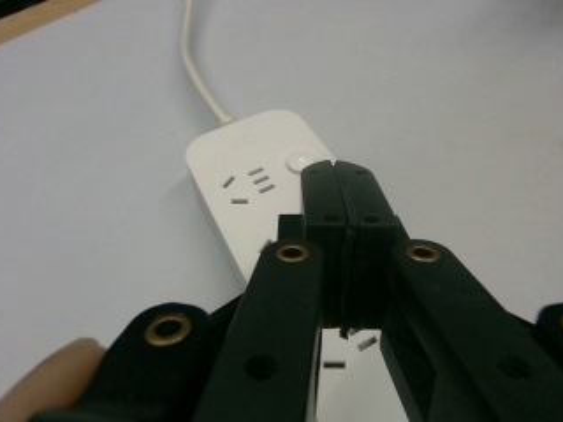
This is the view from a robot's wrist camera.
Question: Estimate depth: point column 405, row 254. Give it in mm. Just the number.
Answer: 76

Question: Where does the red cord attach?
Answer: The cord is white, not red; it attaches at the strip's far end.

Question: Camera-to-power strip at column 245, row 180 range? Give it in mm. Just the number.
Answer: 191

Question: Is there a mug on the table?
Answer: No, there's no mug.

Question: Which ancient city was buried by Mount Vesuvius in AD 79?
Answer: Pompeii was buried by the eruption of Mount Vesuvius in AD 79.

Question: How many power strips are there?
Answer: Just one.

